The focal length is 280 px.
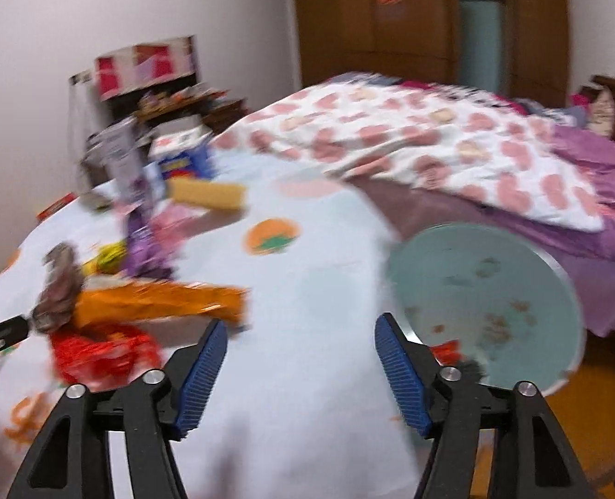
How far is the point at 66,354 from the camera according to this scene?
0.14m

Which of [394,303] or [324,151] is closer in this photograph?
[394,303]

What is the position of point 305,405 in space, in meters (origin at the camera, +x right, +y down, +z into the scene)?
(-0.001, 0.094, 0.154)

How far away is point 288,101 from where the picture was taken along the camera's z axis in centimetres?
111.6

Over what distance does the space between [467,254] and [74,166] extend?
2316mm

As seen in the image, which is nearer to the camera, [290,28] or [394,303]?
[394,303]

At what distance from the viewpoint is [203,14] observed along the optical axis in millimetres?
1957

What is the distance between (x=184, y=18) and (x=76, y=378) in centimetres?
295.6

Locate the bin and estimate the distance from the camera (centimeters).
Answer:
(486,301), 33.6 centimeters

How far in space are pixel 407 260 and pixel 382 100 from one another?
0.99 metres

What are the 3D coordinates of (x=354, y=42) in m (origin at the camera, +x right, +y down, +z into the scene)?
(0.578, -2.425, 2.663)

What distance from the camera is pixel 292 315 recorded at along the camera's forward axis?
20.9 centimetres

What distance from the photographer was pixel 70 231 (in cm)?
34.7

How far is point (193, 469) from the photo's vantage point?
118 millimetres

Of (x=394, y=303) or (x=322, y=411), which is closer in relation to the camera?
(x=322, y=411)

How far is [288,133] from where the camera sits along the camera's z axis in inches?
34.74

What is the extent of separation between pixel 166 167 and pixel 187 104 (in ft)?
6.28

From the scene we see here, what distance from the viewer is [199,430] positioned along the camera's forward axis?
5.48 inches
